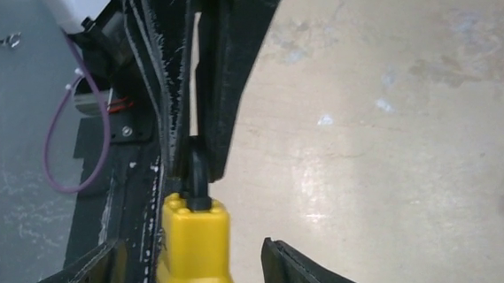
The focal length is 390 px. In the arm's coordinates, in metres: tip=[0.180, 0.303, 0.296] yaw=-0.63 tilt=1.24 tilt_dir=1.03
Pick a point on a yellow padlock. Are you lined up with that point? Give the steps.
Yellow padlock: pixel (193, 275)
Going straight down, the gripper lands at: (192, 261)
Gap right in the picture ≈ 0.001 m
Gap up in the picture ≈ -0.006 m
Picture right, in the arm's axes = (cos(yaw), sin(yaw)) = (cos(-0.63), sin(-0.63)) = (0.808, -0.589)
Picture up, in the arm's axes = (-sin(yaw), cos(yaw)) = (0.589, 0.808)
Move = gap right × picture right + gap up × picture up = 0.001 × (0.808, -0.589) + (-0.006) × (0.589, 0.808) = (-0.003, -0.005) m
Goal = tip + move = (0.180, 0.303) + (-0.003, -0.005) = (0.177, 0.298) m
Length of the move = √((-0.003)² + (-0.005)²) = 0.006 m
Lined up (within 0.02 m)? 0.006 < 0.02, so yes
